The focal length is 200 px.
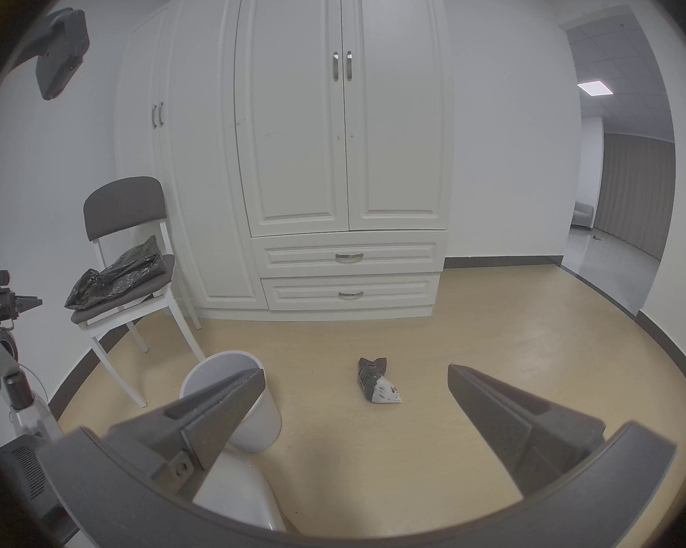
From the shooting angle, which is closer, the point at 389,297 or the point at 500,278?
the point at 389,297

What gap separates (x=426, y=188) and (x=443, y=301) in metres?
0.66

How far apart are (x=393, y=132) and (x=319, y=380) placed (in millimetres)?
915

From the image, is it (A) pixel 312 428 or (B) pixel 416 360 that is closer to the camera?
(A) pixel 312 428

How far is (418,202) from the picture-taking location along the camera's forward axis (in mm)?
690

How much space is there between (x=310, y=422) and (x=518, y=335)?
98.0cm

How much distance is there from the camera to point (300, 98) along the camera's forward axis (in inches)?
21.03

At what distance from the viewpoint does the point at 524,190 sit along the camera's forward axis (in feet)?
3.62

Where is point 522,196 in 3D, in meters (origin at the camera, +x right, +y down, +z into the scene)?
(1.369, -0.593, 1.126)

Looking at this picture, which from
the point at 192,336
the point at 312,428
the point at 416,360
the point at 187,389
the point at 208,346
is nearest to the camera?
the point at 187,389

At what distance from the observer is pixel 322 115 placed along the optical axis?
564 mm

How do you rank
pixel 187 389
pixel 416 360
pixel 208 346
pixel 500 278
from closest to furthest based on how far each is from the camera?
pixel 187 389 < pixel 416 360 < pixel 208 346 < pixel 500 278

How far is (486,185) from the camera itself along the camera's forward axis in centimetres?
112.0

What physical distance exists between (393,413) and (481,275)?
47.88 inches

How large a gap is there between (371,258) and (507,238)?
1299 mm

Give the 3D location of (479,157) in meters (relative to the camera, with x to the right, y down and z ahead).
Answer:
(0.905, -0.782, 1.041)

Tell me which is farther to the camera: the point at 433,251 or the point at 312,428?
the point at 433,251

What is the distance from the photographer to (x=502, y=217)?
3.965 feet

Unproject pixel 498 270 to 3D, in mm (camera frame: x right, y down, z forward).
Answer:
(1229, -23, 1320)

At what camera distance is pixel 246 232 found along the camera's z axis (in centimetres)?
76.2

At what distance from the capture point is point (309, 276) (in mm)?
845

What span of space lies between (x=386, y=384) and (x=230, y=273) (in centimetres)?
79.1

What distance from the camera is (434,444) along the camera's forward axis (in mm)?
427
